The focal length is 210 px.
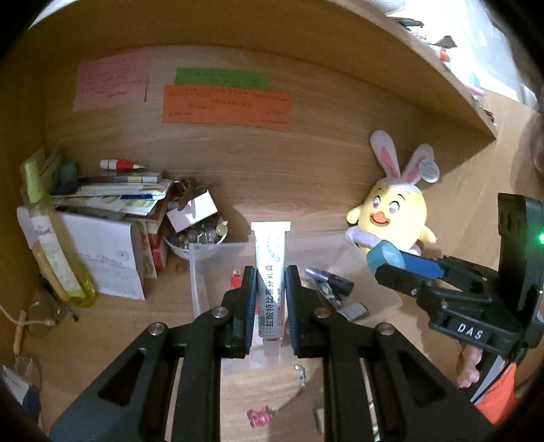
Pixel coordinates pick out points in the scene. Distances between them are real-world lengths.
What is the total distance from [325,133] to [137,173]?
12.97 inches

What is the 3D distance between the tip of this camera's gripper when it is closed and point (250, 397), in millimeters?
170

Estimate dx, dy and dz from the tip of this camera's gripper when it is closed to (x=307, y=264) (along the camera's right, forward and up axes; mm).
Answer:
(62, 224, -42)

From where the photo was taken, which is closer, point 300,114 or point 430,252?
point 300,114

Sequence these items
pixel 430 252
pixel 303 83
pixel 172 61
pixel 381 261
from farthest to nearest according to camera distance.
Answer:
pixel 430 252, pixel 303 83, pixel 172 61, pixel 381 261

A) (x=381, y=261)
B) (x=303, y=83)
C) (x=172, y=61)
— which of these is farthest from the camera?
(x=303, y=83)

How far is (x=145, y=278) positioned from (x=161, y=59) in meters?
0.340

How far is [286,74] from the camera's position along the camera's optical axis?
274 millimetres

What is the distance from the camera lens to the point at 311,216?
451mm

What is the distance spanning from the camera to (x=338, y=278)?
1.044 feet

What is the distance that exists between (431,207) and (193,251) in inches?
18.41

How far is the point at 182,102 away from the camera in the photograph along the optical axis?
0.850 ft

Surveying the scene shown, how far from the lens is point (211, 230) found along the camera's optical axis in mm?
316

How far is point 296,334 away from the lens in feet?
0.235

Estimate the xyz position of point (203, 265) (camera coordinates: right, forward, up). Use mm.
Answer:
(-98, 281, -63)

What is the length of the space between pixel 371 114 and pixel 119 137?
0.461m

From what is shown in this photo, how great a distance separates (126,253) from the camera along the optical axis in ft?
0.656

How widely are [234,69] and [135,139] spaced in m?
0.189

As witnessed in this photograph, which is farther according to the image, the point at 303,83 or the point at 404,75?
the point at 303,83

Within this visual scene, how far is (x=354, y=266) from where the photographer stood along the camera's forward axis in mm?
325

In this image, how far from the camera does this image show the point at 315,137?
0.353 metres

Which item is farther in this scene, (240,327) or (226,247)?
(226,247)

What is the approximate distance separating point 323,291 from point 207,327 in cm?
27.0

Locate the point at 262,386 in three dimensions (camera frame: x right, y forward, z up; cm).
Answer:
(-1.1, 18.5, -19.2)

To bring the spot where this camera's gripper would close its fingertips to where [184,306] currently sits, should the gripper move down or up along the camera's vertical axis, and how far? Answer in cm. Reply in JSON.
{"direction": "down", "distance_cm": 8.6}

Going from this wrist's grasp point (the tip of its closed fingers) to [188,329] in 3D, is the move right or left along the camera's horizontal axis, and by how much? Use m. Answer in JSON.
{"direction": "left", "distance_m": 0.033}

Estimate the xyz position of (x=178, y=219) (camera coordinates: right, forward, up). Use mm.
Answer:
(-136, 284, 1)
